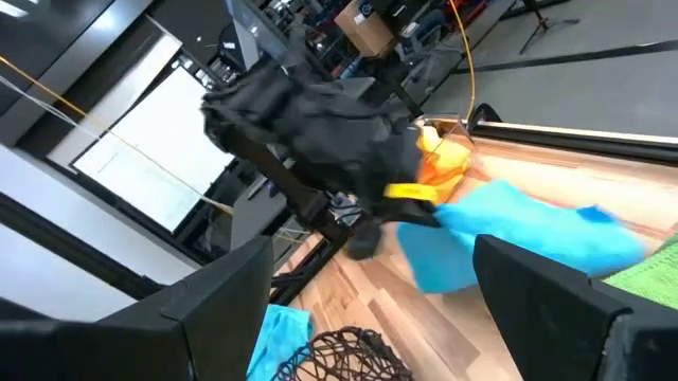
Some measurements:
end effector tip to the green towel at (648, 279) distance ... 204 mm
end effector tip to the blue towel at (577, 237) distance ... 386 mm
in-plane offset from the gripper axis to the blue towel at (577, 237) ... right by 257 mm, down by 133 mm
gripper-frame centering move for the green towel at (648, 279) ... right by 174 mm, down by 68 mm
